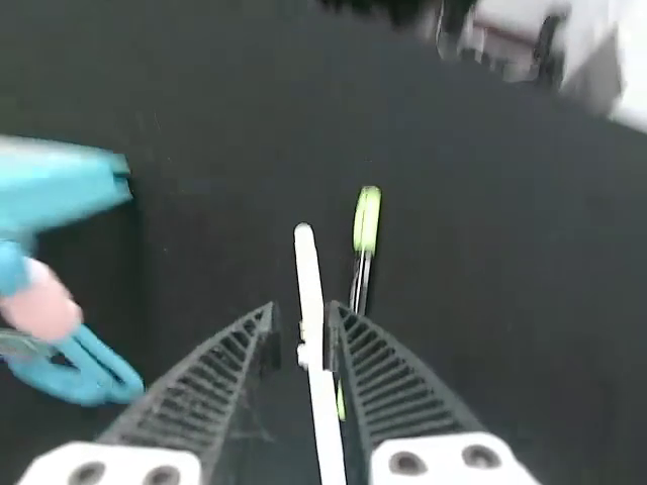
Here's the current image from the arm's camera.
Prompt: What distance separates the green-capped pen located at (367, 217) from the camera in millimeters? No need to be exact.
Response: 277mm

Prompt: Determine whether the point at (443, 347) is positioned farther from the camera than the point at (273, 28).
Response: No

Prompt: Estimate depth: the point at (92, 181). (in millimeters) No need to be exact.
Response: 234mm

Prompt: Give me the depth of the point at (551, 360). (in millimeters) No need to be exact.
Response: 269mm

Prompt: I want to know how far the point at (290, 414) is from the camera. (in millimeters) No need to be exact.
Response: 235mm

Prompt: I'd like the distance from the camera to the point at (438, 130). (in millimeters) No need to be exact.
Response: 330mm

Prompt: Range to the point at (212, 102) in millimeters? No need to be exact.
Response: 312mm

